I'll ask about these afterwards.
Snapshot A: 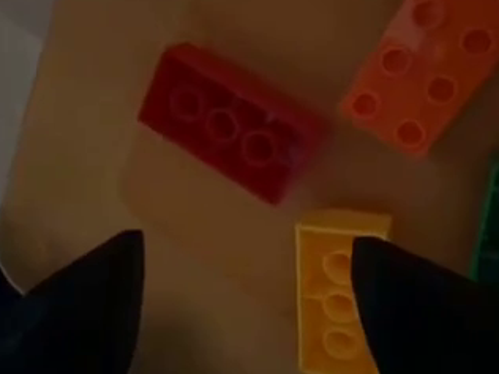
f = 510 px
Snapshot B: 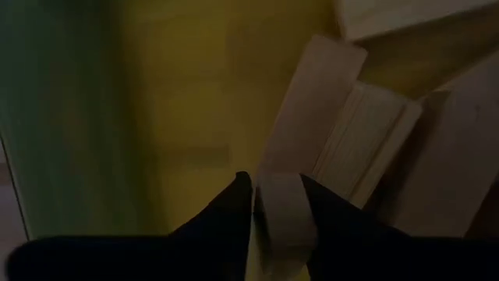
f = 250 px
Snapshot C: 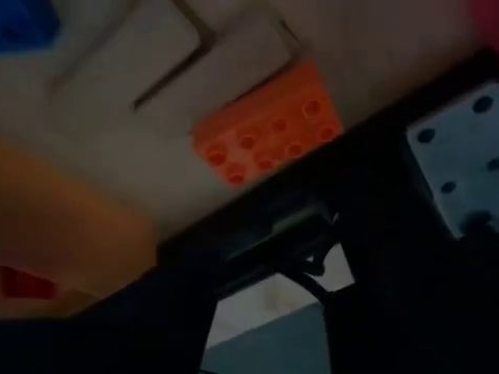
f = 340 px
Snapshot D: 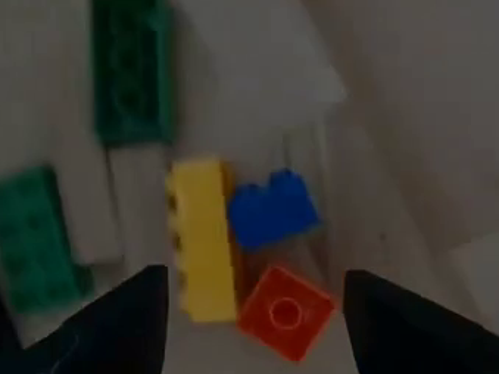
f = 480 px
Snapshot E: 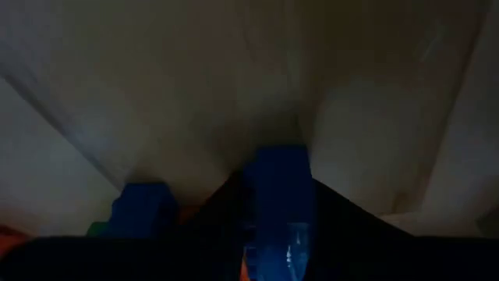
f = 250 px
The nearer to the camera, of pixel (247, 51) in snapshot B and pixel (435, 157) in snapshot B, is pixel (435, 157) in snapshot B.
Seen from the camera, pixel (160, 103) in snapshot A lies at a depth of 7.5 in.
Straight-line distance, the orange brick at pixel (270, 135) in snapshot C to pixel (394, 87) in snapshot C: 3.2 in.
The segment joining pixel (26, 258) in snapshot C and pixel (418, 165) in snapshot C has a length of 7.8 in.
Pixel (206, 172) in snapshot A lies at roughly 8.8 in from the camera.
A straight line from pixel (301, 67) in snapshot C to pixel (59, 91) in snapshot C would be 4.2 in long.
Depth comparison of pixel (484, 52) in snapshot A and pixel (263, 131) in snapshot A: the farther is pixel (263, 131) in snapshot A.
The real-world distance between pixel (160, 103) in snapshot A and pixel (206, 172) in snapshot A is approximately 1.7 in.
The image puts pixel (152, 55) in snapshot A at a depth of 8.4 in.
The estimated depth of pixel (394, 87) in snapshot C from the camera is 7.1 in.
